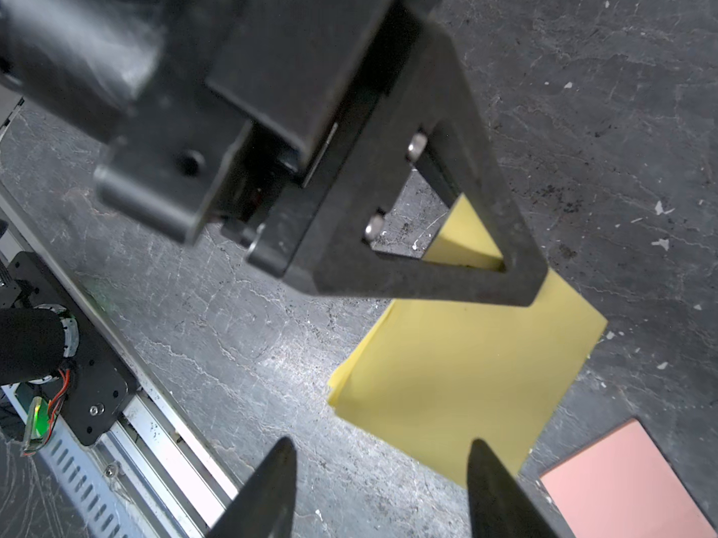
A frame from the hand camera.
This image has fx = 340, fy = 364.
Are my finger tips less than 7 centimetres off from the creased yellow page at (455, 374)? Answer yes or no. Yes.
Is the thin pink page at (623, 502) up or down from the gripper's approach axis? Down.
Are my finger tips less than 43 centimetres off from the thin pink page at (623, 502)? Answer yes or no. Yes.
